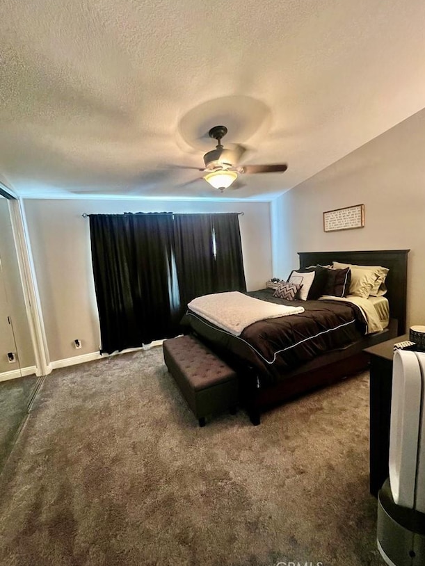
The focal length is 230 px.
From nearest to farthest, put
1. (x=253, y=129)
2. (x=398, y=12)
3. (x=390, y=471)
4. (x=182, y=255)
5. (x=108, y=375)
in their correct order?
(x=390, y=471), (x=398, y=12), (x=253, y=129), (x=108, y=375), (x=182, y=255)

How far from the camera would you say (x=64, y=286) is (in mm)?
3389

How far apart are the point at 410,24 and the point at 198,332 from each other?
2.90 m

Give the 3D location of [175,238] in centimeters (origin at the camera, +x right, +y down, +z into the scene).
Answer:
(-62, -75, 385)

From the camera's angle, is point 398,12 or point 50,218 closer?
point 398,12

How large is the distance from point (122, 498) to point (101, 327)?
2423 mm

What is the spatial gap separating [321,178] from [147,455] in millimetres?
4008

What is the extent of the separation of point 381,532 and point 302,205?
3830 mm

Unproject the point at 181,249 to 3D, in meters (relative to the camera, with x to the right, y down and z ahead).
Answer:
(-0.53, -0.58, 3.91)

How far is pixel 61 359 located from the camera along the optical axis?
3.44 m

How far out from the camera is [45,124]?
169 centimetres

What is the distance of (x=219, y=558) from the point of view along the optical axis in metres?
1.14

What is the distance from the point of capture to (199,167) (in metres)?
2.68

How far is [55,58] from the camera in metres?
1.21

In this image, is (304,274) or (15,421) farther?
(304,274)

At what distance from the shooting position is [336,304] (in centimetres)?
257

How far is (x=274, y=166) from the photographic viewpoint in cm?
214

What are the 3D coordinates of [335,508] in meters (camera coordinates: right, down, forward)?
(0.69, 1.26, 1.32)

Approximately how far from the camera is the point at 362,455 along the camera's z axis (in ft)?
5.35

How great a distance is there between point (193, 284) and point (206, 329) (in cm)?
158

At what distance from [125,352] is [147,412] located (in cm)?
163

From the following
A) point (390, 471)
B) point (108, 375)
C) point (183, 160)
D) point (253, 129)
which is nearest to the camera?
point (390, 471)

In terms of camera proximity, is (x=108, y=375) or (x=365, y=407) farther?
(x=108, y=375)
